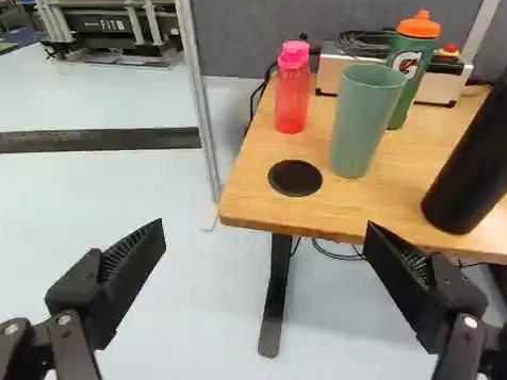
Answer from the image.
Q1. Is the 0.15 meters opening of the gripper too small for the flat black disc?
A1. no

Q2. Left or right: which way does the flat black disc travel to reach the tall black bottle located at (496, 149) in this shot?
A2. right

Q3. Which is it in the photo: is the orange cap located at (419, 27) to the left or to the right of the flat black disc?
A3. right

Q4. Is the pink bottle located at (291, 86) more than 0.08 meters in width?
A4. no

